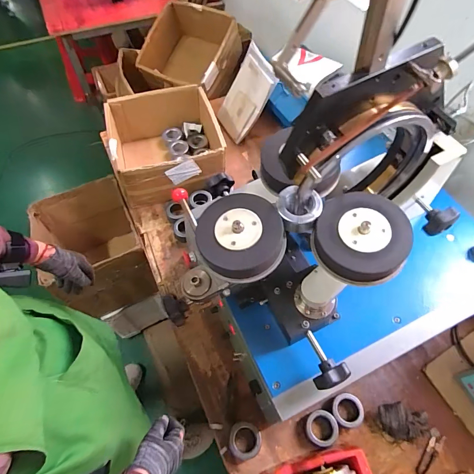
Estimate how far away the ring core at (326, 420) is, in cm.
69.2
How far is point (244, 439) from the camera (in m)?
0.66
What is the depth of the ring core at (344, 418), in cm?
70.5
